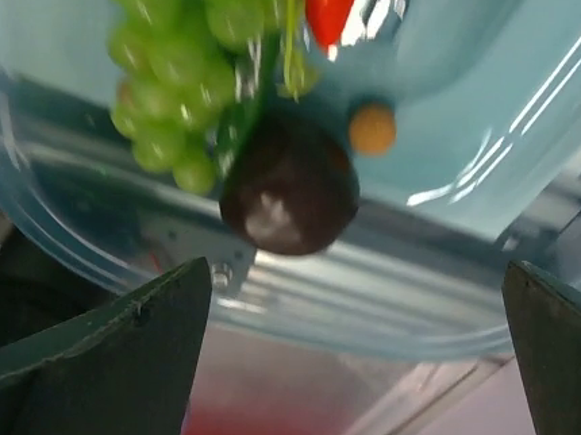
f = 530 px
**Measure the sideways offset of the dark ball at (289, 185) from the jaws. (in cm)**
left 2.9 cm

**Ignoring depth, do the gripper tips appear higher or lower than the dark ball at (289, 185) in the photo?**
lower

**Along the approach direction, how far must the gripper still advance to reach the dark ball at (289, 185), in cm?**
around 7.0 cm

